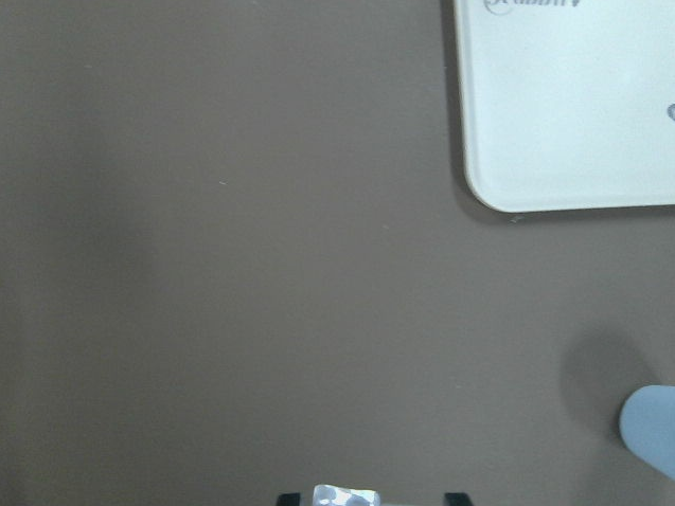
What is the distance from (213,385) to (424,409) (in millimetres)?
148

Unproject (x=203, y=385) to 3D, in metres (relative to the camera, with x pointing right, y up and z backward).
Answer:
(-0.088, -0.088, -0.324)

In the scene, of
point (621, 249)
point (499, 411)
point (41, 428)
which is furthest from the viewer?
point (621, 249)

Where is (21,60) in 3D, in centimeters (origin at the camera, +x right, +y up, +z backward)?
(-20.3, 12.4, -31.7)

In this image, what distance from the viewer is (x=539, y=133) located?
1.252ft

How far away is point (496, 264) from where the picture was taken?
36.9 cm

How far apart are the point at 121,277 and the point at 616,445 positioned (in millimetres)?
383

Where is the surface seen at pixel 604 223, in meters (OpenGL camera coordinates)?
(0.211, 0.023, -0.388)

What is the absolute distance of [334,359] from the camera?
341 millimetres

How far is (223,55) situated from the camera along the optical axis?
34.1 cm

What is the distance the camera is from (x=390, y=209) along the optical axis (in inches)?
14.01

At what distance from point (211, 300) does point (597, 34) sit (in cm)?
36.8

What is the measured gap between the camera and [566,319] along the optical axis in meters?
0.38

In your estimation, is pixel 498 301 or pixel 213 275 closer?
pixel 213 275

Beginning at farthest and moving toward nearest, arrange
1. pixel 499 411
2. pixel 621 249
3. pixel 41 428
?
pixel 621 249 > pixel 499 411 > pixel 41 428

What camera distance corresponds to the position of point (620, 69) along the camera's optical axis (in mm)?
400

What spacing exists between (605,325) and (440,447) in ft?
0.53

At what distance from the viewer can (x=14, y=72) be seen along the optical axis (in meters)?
0.32

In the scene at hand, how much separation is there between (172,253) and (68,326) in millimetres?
78

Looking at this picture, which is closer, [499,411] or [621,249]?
[499,411]

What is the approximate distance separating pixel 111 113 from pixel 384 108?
0.19 metres

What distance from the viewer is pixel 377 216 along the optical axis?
13.93 inches
